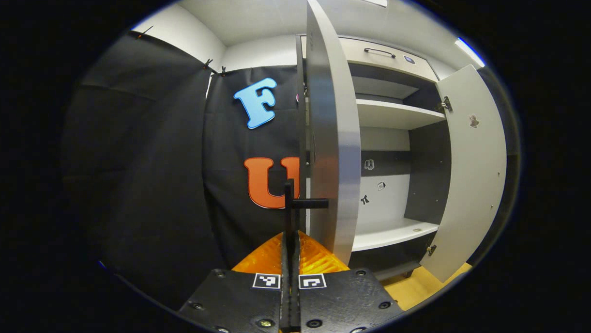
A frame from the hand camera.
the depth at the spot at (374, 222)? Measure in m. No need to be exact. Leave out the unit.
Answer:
0.53
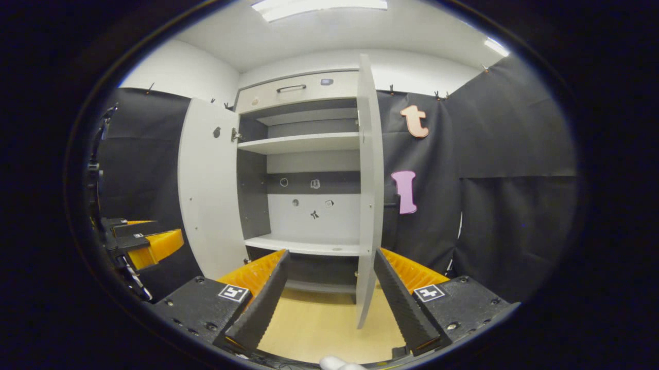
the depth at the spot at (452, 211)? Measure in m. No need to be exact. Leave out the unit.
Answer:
0.94
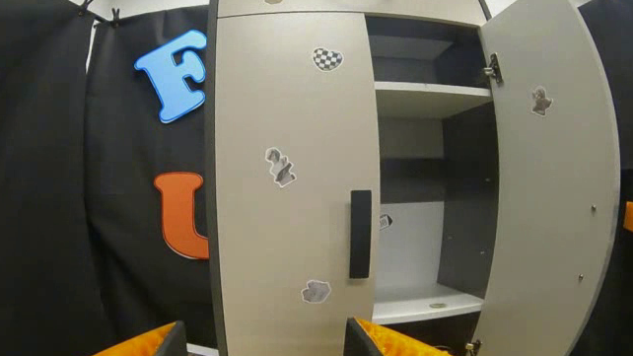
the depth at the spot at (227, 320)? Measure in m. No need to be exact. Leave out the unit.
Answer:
0.45
